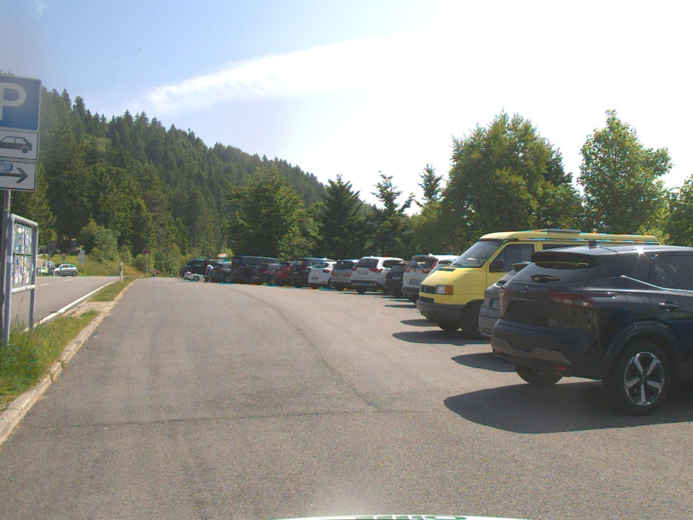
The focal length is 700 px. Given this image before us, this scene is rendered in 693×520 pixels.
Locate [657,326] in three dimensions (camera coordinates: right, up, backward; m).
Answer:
(3.00, -0.61, -6.65)

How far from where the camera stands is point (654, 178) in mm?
33453

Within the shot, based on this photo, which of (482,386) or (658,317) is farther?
(482,386)

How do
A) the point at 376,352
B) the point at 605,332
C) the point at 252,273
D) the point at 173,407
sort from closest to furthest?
the point at 605,332
the point at 173,407
the point at 376,352
the point at 252,273

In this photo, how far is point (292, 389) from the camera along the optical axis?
7994 millimetres

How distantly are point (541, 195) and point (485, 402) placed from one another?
95.9 ft

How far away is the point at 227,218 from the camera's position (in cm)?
6993

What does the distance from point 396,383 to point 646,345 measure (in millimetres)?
2802

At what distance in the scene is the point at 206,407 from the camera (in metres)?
7.03

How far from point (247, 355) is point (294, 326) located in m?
4.34

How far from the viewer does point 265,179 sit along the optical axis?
59750 mm

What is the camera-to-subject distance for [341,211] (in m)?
53.6

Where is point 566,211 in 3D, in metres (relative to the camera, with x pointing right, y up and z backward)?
(10.80, 2.25, -33.92)

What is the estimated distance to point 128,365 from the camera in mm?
9675

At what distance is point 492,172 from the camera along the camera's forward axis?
3490 centimetres

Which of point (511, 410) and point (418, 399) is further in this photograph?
point (418, 399)

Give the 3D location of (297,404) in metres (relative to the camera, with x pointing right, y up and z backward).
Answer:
(-0.50, -1.39, -7.11)

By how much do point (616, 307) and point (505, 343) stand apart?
4.41ft

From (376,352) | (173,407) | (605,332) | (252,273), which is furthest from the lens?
(252,273)

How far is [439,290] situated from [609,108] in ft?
81.3

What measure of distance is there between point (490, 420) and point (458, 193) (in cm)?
2947

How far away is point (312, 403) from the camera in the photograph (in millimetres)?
7127

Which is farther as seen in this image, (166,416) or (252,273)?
(252,273)
